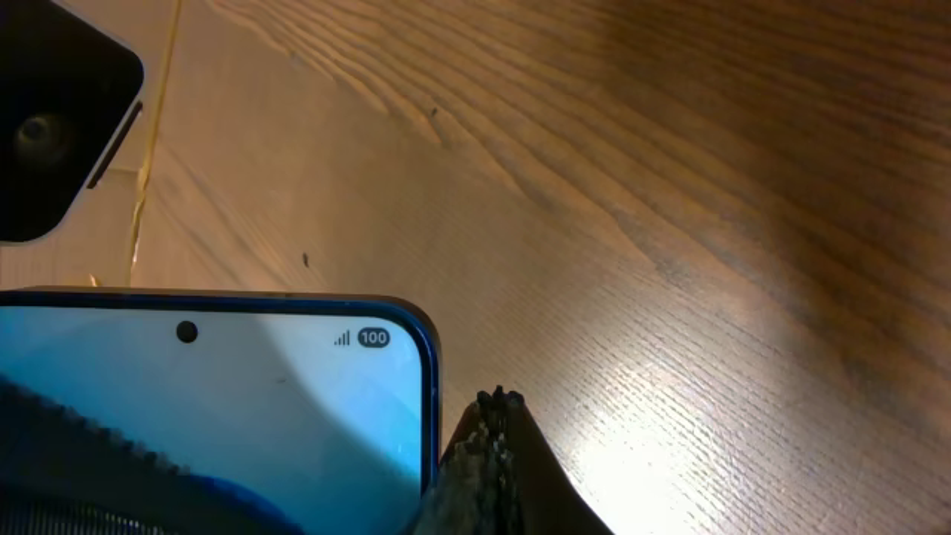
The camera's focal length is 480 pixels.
What planar move lines the claw up with the phone @ (272, 387), no forward motion in mm? Tell me briefly.
Answer: That's 34 mm to the left and 17 mm up.
